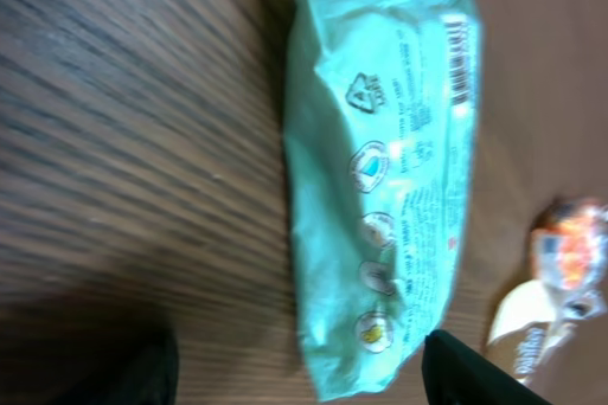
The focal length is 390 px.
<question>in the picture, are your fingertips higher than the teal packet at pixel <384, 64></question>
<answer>No.</answer>
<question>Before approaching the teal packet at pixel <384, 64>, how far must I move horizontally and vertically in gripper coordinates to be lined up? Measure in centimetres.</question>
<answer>Go 2 cm to the right and 6 cm up.</answer>
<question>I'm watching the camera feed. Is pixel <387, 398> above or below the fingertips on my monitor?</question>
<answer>In the photo, pixel <387, 398> is below the fingertips.</answer>
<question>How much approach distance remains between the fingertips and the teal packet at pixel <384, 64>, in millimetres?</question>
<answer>Something like 24 mm.</answer>
